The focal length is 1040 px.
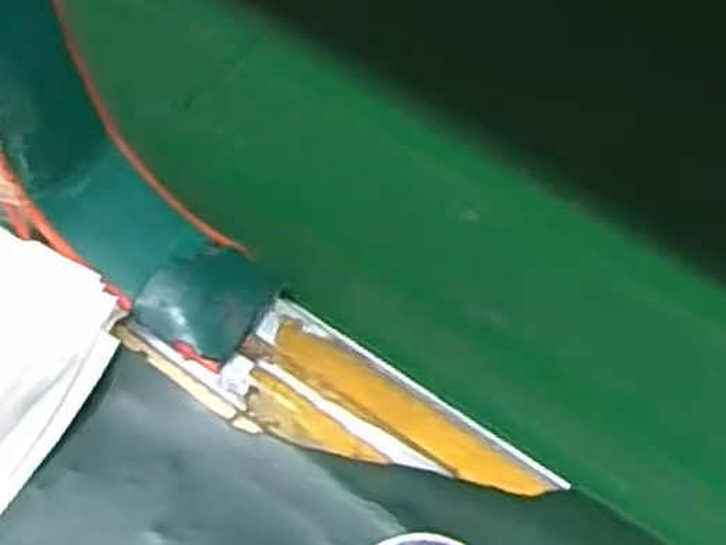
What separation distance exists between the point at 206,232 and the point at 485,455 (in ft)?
0.407

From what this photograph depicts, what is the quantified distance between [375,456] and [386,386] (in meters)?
0.026

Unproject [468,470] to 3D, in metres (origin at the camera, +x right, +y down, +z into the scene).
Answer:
(0.034, 0.063, 0.338)

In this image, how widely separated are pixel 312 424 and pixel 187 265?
0.071 m

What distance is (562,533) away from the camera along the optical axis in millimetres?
327

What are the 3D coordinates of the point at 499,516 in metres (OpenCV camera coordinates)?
(0.043, 0.076, 0.330)

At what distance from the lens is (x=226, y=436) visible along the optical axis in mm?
341

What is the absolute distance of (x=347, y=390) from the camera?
0.353 metres

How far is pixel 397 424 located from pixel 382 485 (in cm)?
2.3

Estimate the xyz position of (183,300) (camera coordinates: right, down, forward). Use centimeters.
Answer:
(-6.1, 0.9, 35.7)

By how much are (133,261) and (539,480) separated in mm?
154

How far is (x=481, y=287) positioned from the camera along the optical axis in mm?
380

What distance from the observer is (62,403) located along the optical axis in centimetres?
34.0

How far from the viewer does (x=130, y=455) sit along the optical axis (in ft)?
1.116

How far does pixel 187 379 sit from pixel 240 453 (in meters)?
0.034

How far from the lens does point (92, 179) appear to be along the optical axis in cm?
35.0

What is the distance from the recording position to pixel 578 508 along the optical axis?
33.1cm

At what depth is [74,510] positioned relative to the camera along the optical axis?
331 millimetres
